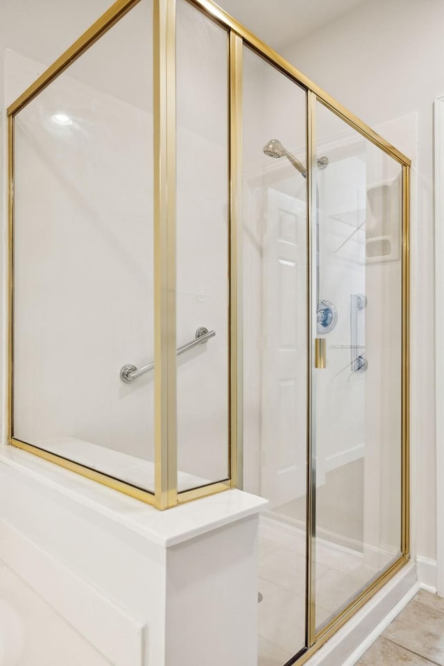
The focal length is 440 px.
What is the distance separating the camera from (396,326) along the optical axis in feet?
6.47

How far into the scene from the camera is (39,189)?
4.71 ft

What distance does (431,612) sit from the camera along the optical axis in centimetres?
177

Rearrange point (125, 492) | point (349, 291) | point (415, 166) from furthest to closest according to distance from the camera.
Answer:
point (415, 166), point (349, 291), point (125, 492)

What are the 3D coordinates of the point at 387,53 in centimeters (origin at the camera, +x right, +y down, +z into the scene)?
(81, -137, 214)

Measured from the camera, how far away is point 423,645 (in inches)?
61.7

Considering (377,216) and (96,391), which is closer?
(96,391)

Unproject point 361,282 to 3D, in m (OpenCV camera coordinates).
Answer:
(0.56, -0.20, 1.78)

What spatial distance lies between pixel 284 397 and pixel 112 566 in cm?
76

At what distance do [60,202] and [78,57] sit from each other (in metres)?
0.41

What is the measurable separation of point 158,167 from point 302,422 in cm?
94

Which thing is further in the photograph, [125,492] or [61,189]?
[61,189]

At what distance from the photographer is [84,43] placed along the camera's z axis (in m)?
1.20

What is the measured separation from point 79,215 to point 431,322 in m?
1.55

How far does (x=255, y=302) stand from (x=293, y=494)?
0.65 m

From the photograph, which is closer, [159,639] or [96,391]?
[159,639]

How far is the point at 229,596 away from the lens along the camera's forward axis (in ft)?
3.06

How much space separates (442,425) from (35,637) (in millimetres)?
1680

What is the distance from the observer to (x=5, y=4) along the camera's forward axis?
1.50 metres

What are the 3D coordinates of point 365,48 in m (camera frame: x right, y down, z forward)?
(0.73, -1.44, 2.22)

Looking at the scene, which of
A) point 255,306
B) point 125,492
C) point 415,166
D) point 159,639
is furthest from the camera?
point 415,166

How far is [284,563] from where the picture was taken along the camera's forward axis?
1.36 m

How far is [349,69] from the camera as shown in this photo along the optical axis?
2268 mm
